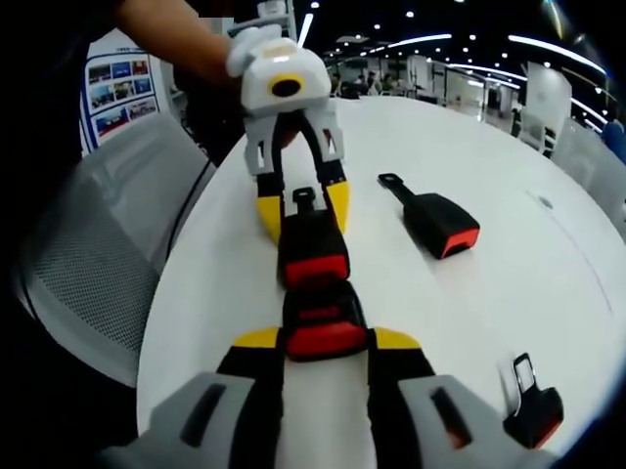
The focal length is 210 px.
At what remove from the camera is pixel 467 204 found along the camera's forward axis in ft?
0.689

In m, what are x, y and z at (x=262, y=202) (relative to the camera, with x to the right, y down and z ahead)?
(-0.052, -0.033, 0.180)

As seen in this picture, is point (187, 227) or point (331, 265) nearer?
point (331, 265)

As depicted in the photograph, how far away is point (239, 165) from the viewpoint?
379 millimetres

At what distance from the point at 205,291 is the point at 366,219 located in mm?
171

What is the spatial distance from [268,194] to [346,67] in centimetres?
634.6

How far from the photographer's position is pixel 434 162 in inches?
11.87

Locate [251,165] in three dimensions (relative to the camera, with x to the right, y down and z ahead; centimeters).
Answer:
(-6.4, -6.9, 17.7)

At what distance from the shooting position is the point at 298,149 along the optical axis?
394 mm

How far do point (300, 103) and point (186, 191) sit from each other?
29.2cm

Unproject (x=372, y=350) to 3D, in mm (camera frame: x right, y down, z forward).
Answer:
(26, 54, 89)

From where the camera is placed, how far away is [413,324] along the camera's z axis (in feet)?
0.404

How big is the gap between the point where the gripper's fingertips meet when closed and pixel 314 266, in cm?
4.6

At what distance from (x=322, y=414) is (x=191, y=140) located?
1.602 ft

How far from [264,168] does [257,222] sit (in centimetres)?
7.0

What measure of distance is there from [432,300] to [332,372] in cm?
8.9

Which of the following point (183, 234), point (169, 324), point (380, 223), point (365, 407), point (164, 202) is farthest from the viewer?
point (164, 202)

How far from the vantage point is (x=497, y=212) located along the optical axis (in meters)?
0.194

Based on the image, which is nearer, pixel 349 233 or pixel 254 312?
pixel 254 312

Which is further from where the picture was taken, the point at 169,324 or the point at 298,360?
the point at 169,324

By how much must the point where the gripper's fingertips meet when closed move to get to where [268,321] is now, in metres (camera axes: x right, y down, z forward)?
(-0.041, -0.002, 0.013)

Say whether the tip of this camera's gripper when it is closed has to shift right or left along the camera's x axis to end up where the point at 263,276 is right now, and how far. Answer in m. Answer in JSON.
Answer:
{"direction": "left", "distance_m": 0.052}

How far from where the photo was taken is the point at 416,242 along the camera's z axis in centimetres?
17.6

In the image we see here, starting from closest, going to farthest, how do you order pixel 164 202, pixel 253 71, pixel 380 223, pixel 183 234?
1. pixel 253 71
2. pixel 380 223
3. pixel 183 234
4. pixel 164 202

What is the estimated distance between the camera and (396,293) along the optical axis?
0.143 meters

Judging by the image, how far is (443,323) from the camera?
11.8cm

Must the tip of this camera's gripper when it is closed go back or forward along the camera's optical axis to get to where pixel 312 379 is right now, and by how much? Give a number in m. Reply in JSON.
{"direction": "back", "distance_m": 0.020}
